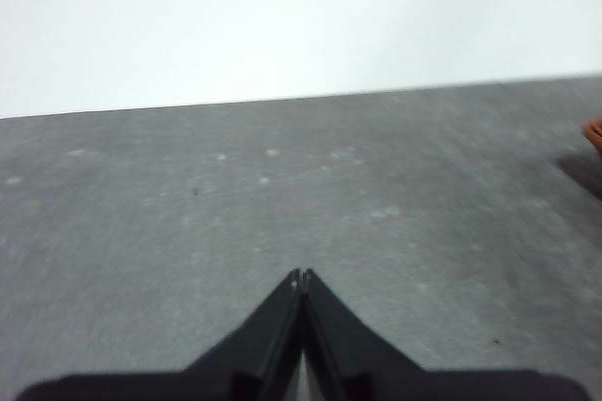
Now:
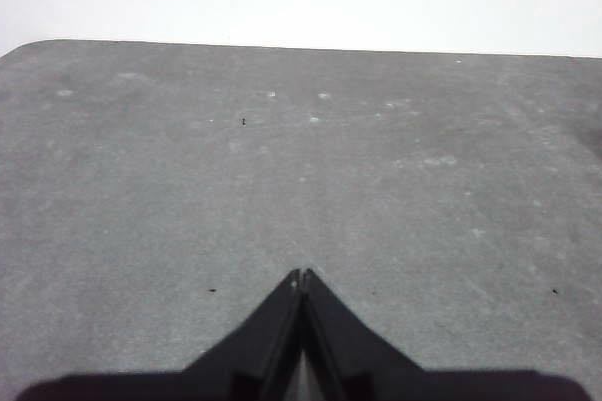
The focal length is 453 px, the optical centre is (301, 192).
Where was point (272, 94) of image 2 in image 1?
[221, 157]
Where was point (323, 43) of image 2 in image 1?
[268, 94]
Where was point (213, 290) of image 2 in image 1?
hidden
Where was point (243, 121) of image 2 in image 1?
[195, 191]
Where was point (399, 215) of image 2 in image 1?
[350, 277]
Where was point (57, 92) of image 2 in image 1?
[6, 181]
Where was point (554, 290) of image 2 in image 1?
[495, 339]
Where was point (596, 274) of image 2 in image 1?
[532, 316]
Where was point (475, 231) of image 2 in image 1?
[421, 286]
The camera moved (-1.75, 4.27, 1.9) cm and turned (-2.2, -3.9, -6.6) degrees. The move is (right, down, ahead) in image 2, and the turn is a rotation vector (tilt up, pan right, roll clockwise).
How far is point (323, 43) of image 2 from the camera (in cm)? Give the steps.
Same point in image 1: (268, 94)
Lens distortion: small
With the camera's turn undone = (268, 94) rotated by (2.2, 3.9, 6.6) degrees = (311, 74)
Parallax in y = 74 − 43 = 31 px
Pixels from centre = 74 − 192 = -118 px
Depth = (focal length × move down − pixels from centre × move ahead) ÷ parallax = (453 × 4.27 − (-118) × 1.9) ÷ 31 = (1934.31 − (-224.2)) ÷ 31 = 2158.51 ÷ 31 = 69.6 cm
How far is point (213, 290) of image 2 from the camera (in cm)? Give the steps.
Same point in image 1: hidden, so can't triangulate
Depth by eye ≈ 27.4 cm
